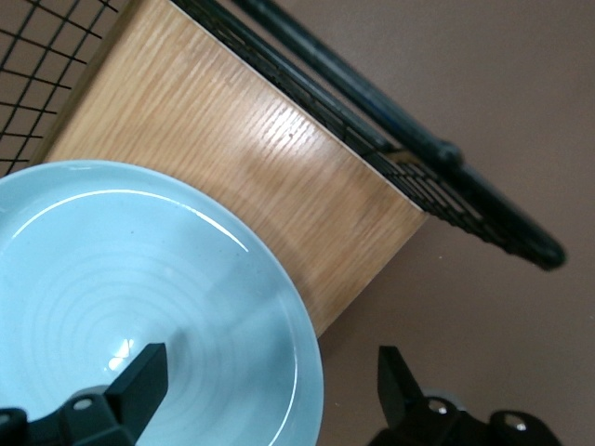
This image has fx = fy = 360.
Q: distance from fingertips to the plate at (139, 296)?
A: About 2.7 in.
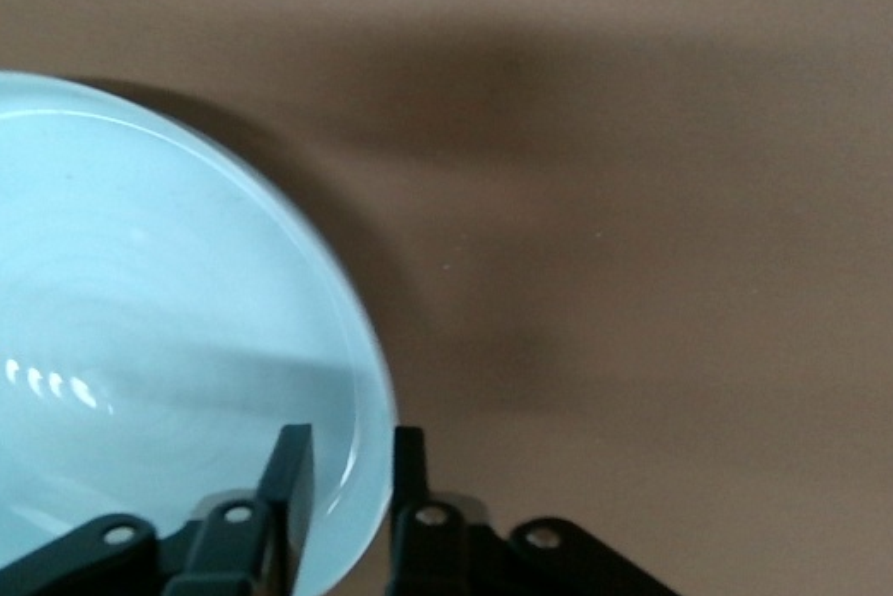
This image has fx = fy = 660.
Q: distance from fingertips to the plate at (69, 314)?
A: About 3.7 in.
